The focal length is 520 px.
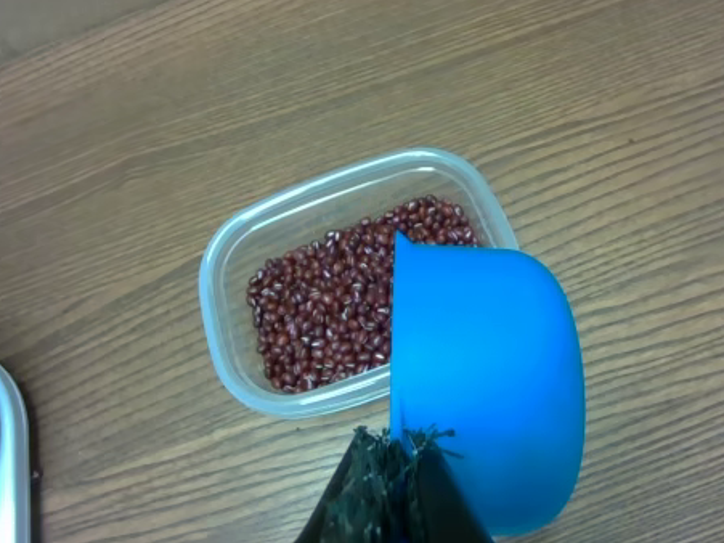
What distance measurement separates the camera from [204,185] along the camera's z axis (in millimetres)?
385

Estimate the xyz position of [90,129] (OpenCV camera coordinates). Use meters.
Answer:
(-0.211, -0.111, 0.427)

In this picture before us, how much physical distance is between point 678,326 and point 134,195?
1.228ft

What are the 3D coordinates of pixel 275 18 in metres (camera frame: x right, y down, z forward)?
(-0.069, -0.205, 0.430)

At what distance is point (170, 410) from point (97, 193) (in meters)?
0.18

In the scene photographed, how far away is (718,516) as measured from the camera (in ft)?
0.81

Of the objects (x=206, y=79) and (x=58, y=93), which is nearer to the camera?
(x=206, y=79)

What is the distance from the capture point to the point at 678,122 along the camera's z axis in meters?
0.33

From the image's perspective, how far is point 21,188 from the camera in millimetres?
419

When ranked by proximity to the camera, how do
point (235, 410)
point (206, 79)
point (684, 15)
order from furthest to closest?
point (206, 79), point (684, 15), point (235, 410)

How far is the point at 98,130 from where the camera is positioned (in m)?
0.42

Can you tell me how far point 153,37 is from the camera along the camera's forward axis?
1.474ft

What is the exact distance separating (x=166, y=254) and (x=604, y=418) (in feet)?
0.98

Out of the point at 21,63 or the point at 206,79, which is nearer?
the point at 206,79

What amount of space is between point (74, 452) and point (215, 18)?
343mm

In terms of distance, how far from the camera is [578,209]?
12.56 inches

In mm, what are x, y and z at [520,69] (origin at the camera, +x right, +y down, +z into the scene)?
(114, -144, 365)

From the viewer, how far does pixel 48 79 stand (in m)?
0.46

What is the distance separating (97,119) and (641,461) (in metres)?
0.45

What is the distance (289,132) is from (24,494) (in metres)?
0.28

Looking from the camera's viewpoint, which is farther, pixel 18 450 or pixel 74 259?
pixel 74 259

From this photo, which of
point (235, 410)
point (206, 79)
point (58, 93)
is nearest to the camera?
point (235, 410)

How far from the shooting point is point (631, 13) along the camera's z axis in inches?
14.26
